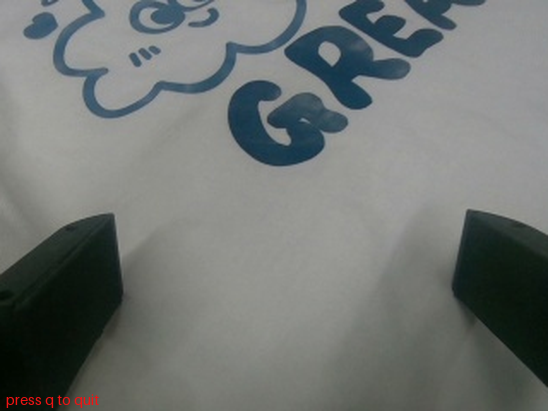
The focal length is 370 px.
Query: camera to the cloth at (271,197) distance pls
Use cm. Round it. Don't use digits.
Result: Eleven centimetres.
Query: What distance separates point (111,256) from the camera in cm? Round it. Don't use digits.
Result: Eight centimetres.
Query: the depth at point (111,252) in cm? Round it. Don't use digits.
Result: Eight centimetres.
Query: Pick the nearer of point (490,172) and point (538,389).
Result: Point (538,389).
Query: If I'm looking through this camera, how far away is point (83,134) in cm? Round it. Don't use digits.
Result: Twelve centimetres.
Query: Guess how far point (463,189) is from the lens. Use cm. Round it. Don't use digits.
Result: Twelve centimetres.
